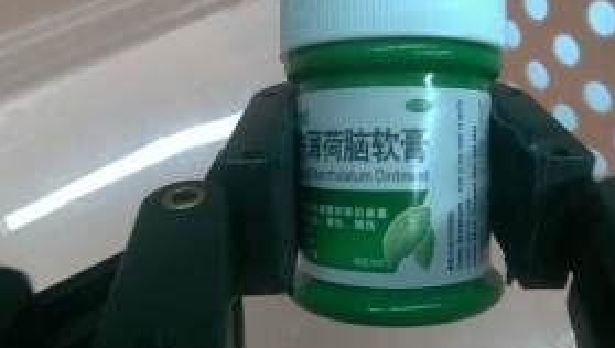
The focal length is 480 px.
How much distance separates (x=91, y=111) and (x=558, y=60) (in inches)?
5.84

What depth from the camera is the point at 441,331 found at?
6.11 inches

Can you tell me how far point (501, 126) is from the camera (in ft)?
0.236

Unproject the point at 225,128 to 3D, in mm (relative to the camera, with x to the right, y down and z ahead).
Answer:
(-27, -16, 168)

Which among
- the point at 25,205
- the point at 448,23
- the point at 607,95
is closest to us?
the point at 448,23

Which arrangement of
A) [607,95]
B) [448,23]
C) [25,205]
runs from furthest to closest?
[25,205]
[607,95]
[448,23]

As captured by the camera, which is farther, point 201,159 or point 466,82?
point 201,159

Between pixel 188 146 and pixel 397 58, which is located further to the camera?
pixel 188 146

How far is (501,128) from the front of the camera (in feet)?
0.236

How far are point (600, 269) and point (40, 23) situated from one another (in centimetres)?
18.4

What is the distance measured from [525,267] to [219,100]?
127 millimetres

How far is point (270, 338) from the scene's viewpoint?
0.155 m

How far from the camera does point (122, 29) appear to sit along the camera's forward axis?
17.4 centimetres

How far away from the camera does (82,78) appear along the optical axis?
0.171 m

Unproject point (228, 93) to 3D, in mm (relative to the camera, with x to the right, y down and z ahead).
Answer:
(-27, -28, 170)

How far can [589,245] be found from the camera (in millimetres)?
58

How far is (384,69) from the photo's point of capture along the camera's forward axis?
0.223 feet

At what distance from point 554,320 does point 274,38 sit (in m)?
0.139

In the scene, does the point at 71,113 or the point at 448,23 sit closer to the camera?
the point at 448,23

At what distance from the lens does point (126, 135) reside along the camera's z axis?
167 mm

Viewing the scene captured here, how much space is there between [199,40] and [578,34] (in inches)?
4.87

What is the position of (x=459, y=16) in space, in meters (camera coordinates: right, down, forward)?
(0.022, -0.023, 0.067)

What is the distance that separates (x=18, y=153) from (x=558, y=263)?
6.48 inches
